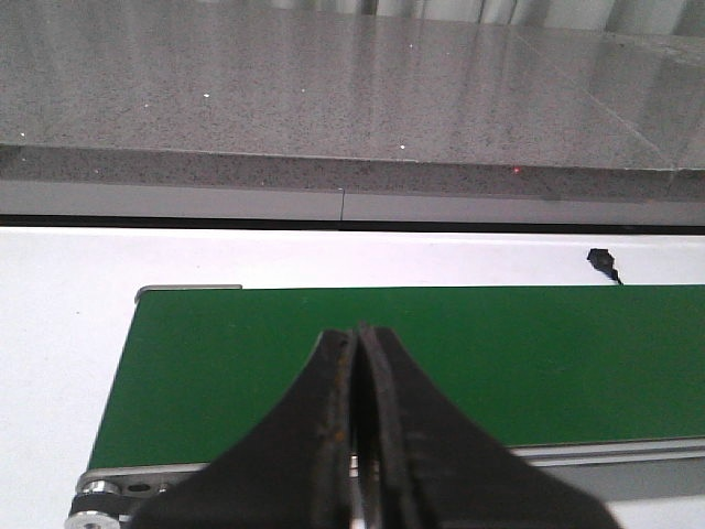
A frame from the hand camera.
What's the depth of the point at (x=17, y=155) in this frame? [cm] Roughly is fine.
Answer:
54 cm, roughly.
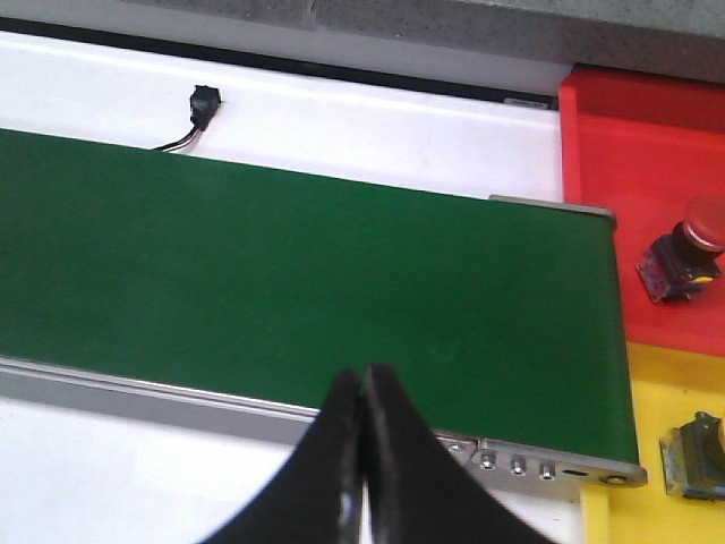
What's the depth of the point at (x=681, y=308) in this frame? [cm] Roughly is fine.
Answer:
39 cm, roughly.
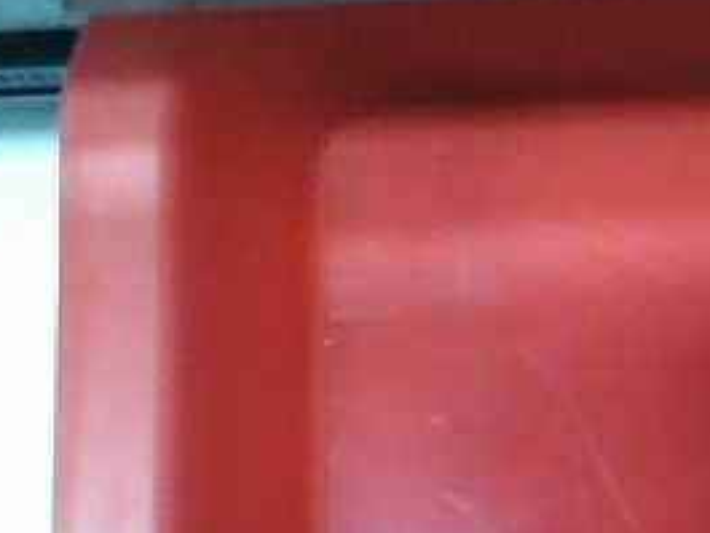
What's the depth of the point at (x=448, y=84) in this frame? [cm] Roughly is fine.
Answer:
17 cm, roughly.
